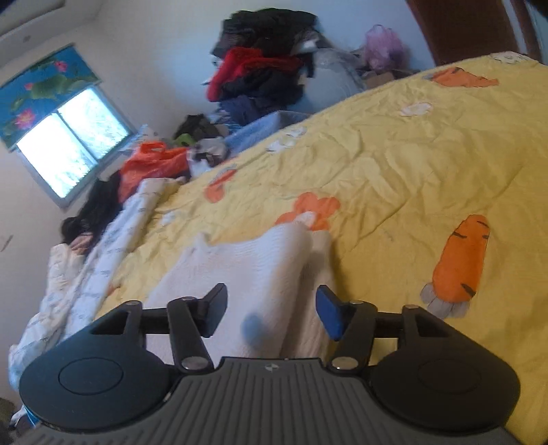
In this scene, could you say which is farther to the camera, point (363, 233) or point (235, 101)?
point (235, 101)

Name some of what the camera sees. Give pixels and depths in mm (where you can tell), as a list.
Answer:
- rumpled pale blanket (86, 274): 616 mm
- knit (247, 274)

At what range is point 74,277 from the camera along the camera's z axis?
69.8cm

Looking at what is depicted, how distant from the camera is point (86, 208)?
0.957 meters

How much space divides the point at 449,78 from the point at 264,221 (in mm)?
458

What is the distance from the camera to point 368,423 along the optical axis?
37 millimetres

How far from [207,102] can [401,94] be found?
2.434m

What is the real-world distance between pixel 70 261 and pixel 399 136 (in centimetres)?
103.5

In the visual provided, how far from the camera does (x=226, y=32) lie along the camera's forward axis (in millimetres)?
1405

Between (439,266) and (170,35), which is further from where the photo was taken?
(170,35)

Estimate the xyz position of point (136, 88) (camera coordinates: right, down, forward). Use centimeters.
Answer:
(-151.4, -157.5, 227.0)

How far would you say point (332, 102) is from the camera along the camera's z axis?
1.450 meters

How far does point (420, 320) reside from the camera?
0.073 metres

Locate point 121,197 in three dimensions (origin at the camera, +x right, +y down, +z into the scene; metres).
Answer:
(-0.679, -0.141, 1.010)

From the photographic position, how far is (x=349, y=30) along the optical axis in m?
1.498

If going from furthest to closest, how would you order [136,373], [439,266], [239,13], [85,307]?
[239,13]
[85,307]
[439,266]
[136,373]

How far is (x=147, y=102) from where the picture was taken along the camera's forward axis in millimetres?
2368

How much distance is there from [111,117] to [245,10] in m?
1.676
